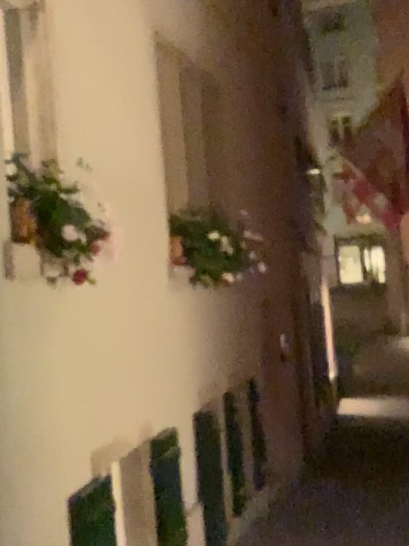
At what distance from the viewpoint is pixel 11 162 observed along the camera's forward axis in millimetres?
4442

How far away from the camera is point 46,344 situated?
15.8ft

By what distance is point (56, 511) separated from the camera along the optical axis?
4.89 meters

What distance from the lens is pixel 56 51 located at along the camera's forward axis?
491 centimetres
